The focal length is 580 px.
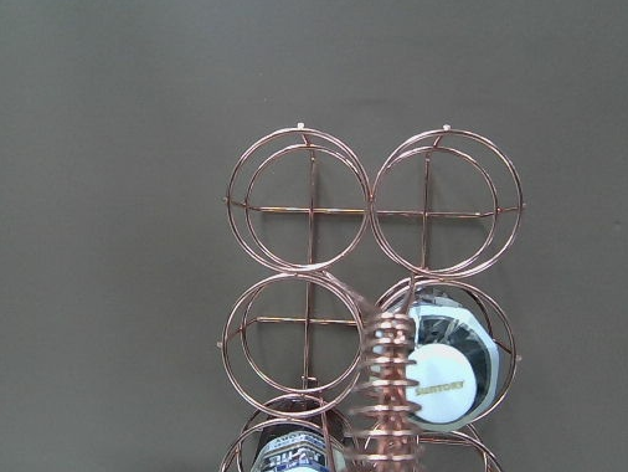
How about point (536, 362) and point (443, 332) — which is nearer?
point (443, 332)

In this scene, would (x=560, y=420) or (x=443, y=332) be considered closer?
(x=443, y=332)

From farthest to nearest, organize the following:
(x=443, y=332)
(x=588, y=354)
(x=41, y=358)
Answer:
1. (x=41, y=358)
2. (x=588, y=354)
3. (x=443, y=332)

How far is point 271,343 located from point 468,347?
0.662 ft

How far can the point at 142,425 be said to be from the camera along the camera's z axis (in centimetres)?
46.4

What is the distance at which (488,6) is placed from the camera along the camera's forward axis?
45.3 cm

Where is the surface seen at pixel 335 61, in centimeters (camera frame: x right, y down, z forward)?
(1.7, -13.8, 46.0)

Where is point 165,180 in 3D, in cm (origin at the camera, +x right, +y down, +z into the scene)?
(-12.1, -4.5, 46.7)

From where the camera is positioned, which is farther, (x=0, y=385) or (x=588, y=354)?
(x=0, y=385)

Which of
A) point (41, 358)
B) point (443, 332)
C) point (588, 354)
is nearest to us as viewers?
point (443, 332)

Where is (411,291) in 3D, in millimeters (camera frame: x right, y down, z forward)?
(56, 32, 332)

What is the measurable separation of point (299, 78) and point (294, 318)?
0.624ft

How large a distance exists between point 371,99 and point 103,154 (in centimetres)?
22.2

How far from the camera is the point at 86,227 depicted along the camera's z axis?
47.1 centimetres

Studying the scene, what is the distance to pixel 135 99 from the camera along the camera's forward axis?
0.471m

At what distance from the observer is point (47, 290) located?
1.549ft

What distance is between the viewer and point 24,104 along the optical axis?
477mm

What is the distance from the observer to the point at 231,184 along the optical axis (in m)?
0.460

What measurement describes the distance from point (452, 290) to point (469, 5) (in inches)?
8.66

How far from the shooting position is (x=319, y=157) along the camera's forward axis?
18.08 inches

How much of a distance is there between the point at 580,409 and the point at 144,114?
411mm

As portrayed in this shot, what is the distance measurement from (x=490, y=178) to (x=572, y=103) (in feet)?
0.270

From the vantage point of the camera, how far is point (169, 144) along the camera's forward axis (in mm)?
468
